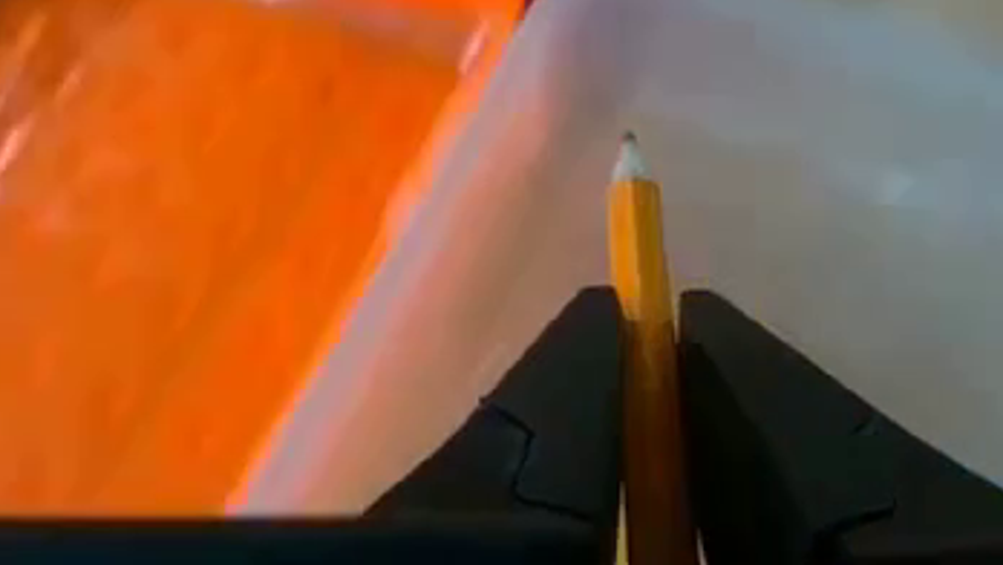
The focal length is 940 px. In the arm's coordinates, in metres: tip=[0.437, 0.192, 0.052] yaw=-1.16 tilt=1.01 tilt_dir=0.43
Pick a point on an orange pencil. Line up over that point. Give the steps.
Orange pencil: at (644, 330)
Spot straight below the gripper: (653, 468)
Error right in the image ≈ -0.003 m
Error up in the image ≈ -0.005 m, after correcting for the viewing angle (in raw pixels, the point is above the landing spot)
Image right, in the arm's axes = (cos(yaw), sin(yaw)) = (cos(-1.16), sin(-1.16)) = (0.399, -0.917)
Image up, in the arm's axes = (-sin(yaw), cos(yaw)) = (0.917, 0.399)
Move = error right × image right + error up × image up = -0.003 × (0.399, -0.917) + (-0.005) × (0.917, 0.399) = (-0.006, 0.001) m
Goal = tip + move = (0.437, 0.192) + (-0.006, 0.001) = (0.431, 0.193) m
Length of the move = √((-0.006)² + 0.001²) = 0.006 m
Lined up to begin with (within 0.02 m)? 0.006 < 0.02, so yes
